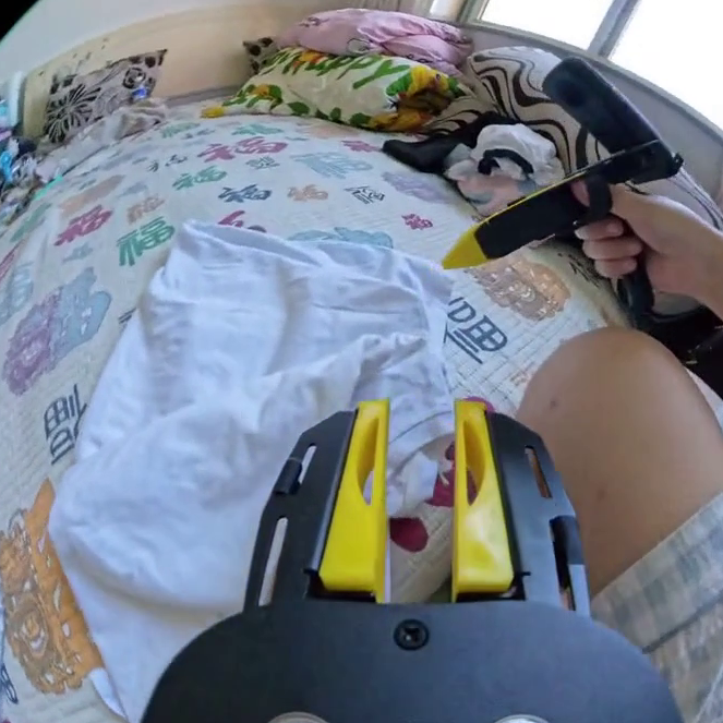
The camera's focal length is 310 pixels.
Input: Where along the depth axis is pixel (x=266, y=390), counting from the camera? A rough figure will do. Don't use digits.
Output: two hundred seventy-six millimetres
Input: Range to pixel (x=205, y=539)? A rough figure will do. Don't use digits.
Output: one hundred ninety-nine millimetres
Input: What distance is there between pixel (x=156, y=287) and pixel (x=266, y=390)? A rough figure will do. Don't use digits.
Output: two hundred twenty-six millimetres
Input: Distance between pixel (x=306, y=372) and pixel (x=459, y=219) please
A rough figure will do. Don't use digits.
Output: four hundred forty-seven millimetres
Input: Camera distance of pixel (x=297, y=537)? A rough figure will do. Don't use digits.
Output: sixty-nine millimetres
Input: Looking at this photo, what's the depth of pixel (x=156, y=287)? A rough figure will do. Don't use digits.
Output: three hundred forty-six millimetres
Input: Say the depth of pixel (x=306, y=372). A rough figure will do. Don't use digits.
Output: two hundred ninety millimetres
